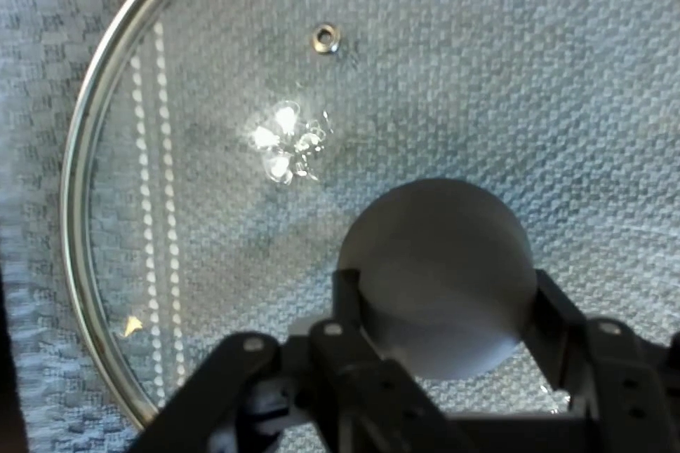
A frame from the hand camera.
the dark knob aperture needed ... 2 inches.
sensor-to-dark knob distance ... 6 inches.
